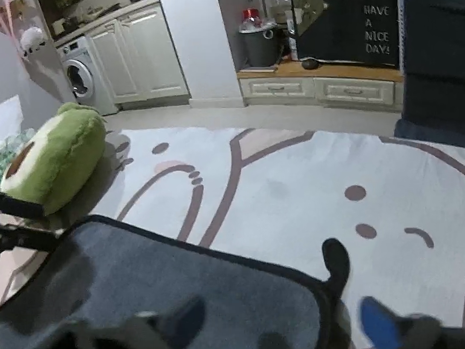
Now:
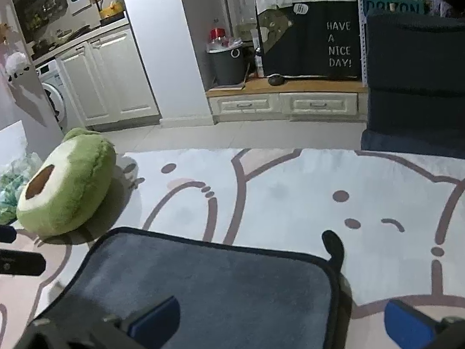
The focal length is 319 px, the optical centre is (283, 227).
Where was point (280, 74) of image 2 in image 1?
[315, 58]
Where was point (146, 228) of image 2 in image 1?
[120, 217]
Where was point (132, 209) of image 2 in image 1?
[113, 194]
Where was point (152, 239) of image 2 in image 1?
[122, 231]
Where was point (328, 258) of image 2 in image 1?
[326, 278]
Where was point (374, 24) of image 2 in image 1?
[412, 5]
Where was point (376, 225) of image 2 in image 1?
[397, 236]
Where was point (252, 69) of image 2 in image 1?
[286, 51]
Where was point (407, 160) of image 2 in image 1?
[444, 153]
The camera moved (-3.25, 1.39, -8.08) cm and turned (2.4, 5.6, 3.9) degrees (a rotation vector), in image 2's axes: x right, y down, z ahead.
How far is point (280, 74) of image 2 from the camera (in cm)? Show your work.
In image 1: (315, 58)
Lens distortion: too large to triangulate
Estimated depth ≈ 189.8 cm
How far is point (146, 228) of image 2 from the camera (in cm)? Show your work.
In image 1: (120, 217)
Lens distortion: too large to triangulate
Estimated depth ≈ 37.9 cm
